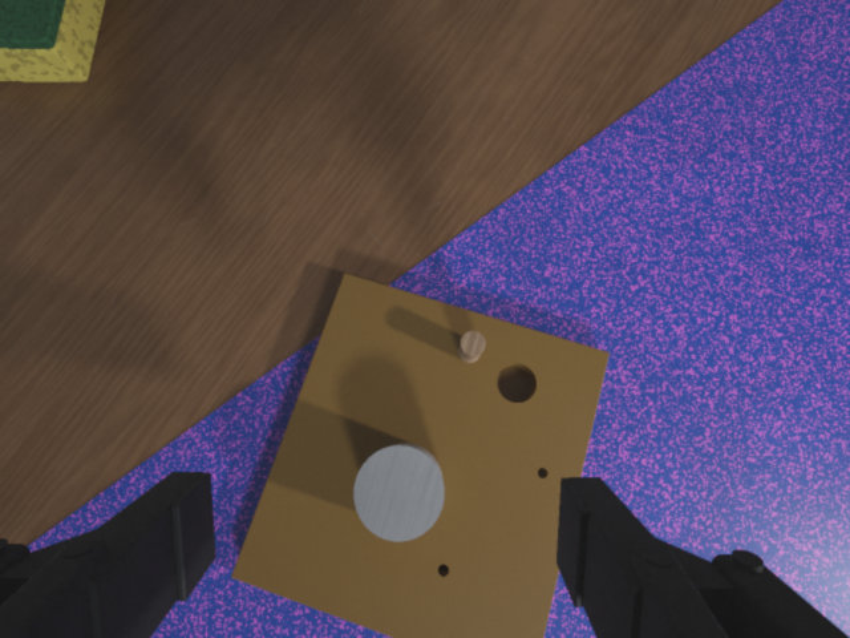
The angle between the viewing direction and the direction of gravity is 13 deg.
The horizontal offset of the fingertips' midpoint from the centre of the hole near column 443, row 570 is 36 millimeters.
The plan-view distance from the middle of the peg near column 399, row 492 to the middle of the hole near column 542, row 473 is 57 millimeters.
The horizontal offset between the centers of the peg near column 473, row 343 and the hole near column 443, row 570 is 88 millimeters.
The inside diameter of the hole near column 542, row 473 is 4 millimeters.
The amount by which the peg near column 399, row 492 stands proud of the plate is 28 millimeters.
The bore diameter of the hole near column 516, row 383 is 17 millimeters.
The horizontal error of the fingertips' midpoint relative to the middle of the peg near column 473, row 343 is 61 millimeters.
